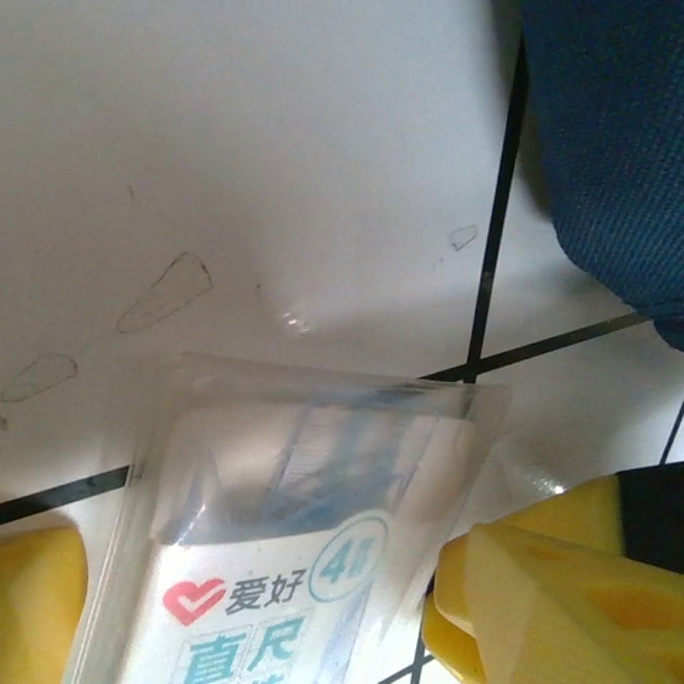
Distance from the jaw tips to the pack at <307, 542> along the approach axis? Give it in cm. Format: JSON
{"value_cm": 0.9}
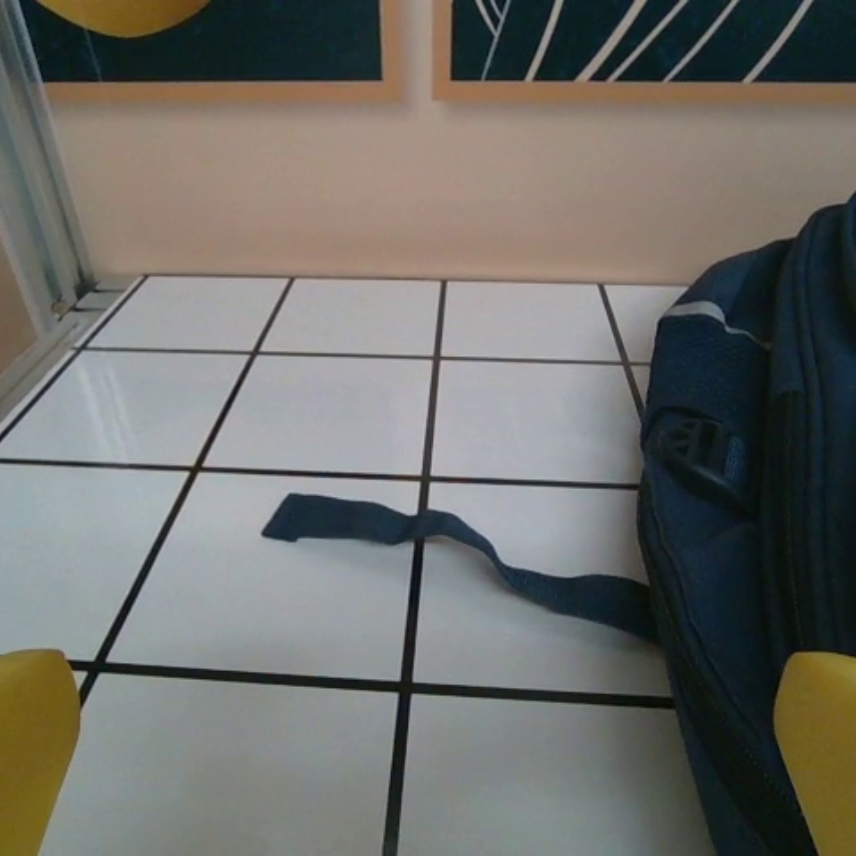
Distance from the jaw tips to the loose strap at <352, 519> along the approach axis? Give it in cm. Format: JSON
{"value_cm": 16.4}
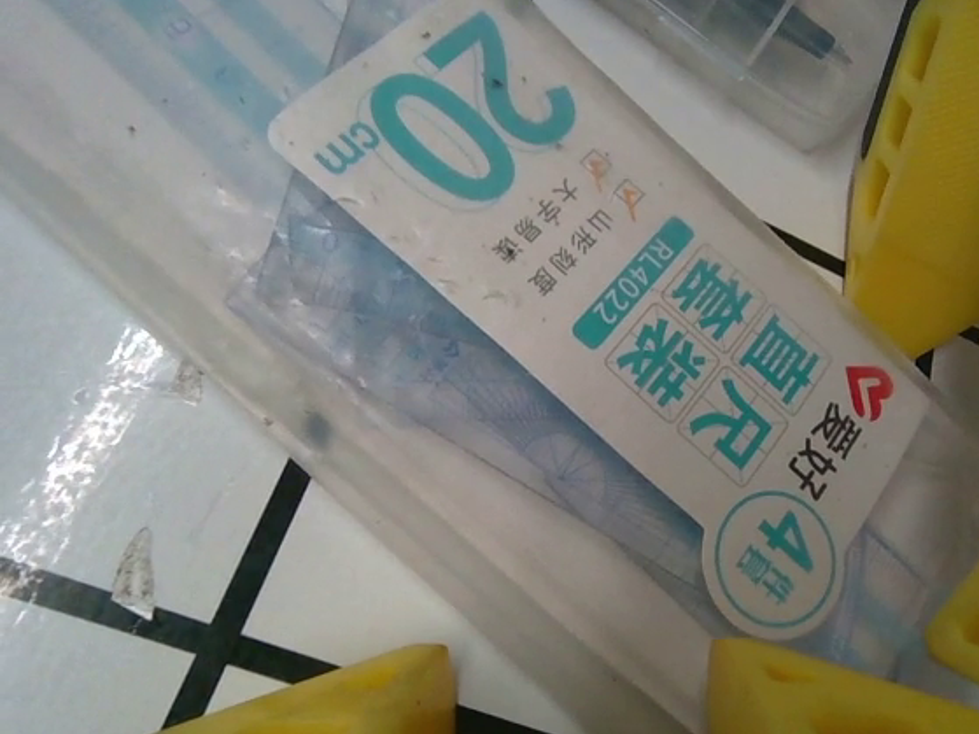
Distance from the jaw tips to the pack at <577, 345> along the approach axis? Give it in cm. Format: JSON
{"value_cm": 3.2}
